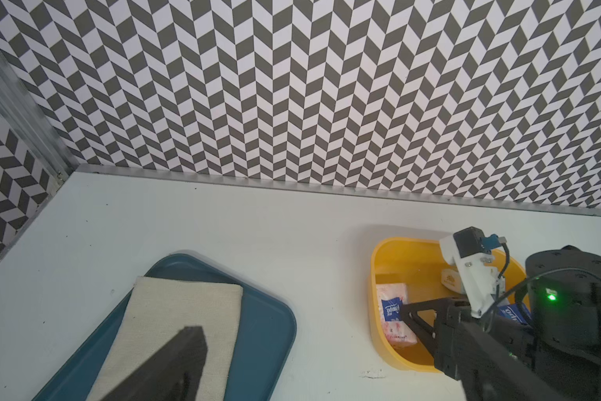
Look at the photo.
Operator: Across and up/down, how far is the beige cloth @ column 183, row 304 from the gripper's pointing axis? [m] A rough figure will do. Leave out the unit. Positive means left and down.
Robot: +0.17, +0.21
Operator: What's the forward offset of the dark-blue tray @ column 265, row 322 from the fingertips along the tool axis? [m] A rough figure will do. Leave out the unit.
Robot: 0.18
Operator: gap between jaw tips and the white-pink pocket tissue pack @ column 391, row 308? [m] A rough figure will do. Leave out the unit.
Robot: 0.32
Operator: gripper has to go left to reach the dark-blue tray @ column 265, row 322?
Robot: yes
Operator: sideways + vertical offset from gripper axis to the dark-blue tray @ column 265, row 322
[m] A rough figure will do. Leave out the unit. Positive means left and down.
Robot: +0.06, +0.24
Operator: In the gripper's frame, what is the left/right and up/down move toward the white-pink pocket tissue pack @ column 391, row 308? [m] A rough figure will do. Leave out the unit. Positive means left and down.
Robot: -0.11, +0.24
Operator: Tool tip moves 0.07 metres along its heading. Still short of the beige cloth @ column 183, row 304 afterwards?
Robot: yes
